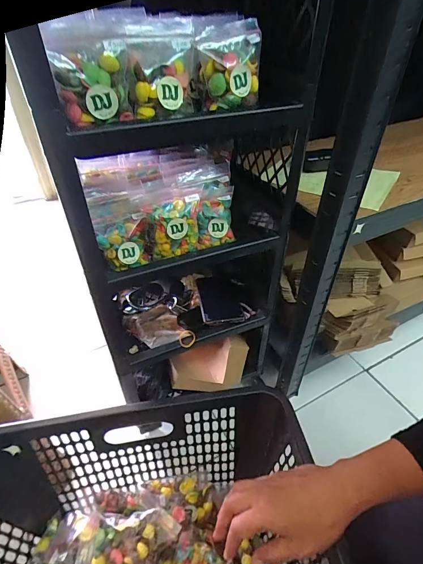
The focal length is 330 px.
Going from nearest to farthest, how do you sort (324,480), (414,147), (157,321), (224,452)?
(324,480)
(224,452)
(157,321)
(414,147)

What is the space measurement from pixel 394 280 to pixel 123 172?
755mm

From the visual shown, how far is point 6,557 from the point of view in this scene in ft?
1.41

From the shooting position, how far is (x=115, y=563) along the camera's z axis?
456 mm

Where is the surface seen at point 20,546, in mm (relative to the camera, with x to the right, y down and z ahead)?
(-268, 371, 460)

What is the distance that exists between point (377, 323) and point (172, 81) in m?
0.61

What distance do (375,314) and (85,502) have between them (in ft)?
2.09

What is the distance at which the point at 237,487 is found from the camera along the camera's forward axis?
379 millimetres

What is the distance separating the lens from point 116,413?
0.43 m

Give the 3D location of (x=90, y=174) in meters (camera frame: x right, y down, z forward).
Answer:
(-0.197, -0.175, 0.535)

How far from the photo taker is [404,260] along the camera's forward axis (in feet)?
2.82

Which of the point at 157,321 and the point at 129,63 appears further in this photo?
the point at 157,321

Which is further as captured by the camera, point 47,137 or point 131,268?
point 131,268

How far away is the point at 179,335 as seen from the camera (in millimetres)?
601

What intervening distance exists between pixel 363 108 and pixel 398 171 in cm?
15.8

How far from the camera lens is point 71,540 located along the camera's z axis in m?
0.49

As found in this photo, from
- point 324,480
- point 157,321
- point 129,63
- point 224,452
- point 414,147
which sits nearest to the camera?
point 129,63

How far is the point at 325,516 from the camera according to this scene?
31.7cm

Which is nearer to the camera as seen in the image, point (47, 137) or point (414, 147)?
point (47, 137)

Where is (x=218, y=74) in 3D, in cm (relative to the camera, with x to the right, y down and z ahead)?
(0.7, -21.3, 33.8)

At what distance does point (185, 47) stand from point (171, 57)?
0.02 meters

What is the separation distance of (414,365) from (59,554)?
3.180 ft

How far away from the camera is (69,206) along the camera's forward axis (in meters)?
0.38
